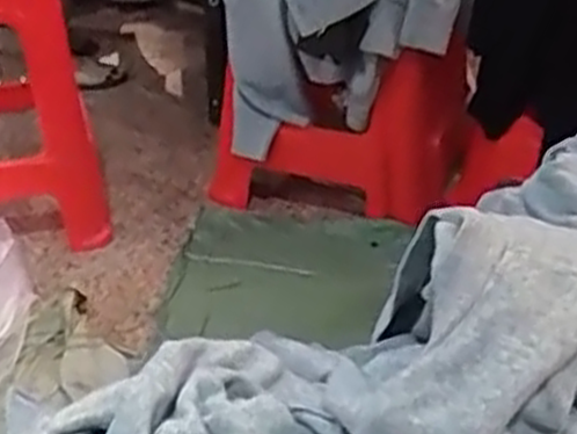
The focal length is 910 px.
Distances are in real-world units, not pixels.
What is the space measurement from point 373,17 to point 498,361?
808 millimetres

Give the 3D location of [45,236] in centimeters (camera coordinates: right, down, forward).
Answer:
(-39.7, 3.2, 147.2)

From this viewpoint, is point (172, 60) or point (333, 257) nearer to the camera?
point (333, 257)

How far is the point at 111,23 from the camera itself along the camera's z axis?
7.753 feet

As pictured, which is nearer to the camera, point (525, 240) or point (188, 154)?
point (525, 240)

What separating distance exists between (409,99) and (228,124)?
30.1 cm

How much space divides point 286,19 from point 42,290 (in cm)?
54.9

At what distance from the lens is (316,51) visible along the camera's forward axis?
1271 mm

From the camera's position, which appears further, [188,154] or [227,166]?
[188,154]

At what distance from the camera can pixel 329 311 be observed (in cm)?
134.8

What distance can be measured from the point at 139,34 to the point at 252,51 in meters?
1.004

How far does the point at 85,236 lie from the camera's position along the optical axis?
1.390m

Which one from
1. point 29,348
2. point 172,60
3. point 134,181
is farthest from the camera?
point 172,60

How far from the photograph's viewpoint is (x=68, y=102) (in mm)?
1311

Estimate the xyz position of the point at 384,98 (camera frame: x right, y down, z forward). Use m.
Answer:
(0.143, -0.178, 1.368)

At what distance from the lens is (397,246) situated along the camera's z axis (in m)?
1.456

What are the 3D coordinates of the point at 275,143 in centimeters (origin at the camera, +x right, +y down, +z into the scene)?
(-2.2, -12.2, 150.9)

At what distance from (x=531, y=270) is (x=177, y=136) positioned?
119.0 centimetres

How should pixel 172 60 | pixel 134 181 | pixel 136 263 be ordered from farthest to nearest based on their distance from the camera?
pixel 172 60, pixel 134 181, pixel 136 263

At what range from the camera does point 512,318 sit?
0.619 metres

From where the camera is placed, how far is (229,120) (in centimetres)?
146.7

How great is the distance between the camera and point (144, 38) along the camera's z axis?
232.7 cm

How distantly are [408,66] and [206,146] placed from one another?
538 mm
